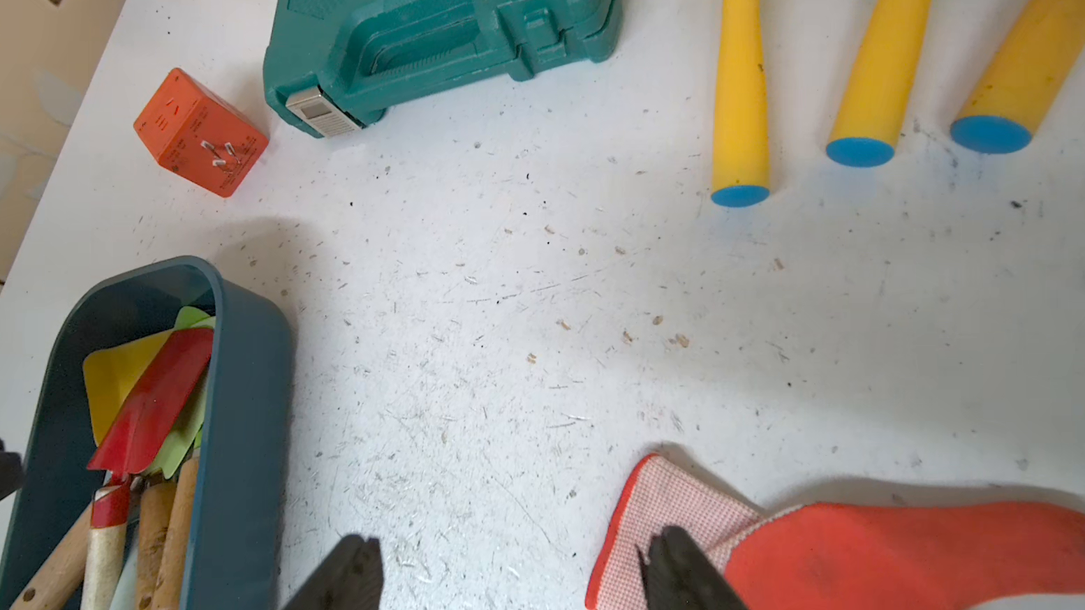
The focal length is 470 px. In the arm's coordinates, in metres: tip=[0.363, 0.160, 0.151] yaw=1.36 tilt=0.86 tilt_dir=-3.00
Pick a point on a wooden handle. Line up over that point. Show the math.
Wooden handle: pixel (158, 497)
Going straight down, the gripper lands at: (612, 510)
Gap right in the image ≈ -0.267 m
Gap up in the image ≈ -0.003 m
Image right, in the arm's axes = (cos(yaw), sin(yaw)) = (cos(1.36), sin(1.36)) = (0.209, 0.978)
Image up, in the arm's axes = (-sin(yaw), cos(yaw)) = (-0.978, 0.209)
Move = gap right * image right + gap up * image up = -0.267 * (0.209, 0.978) + (-0.003) * (-0.978, 0.209) = (-0.053, -0.262) m
Target = tip + move = (0.363, 0.160) + (-0.053, -0.262) = (0.310, -0.102) m
Length of the move = sqrt((-0.053)^2 + (-0.262)^2) = 0.267 m
Lined up already (within 0.02 m)? 0.267 >= 0.02, so no
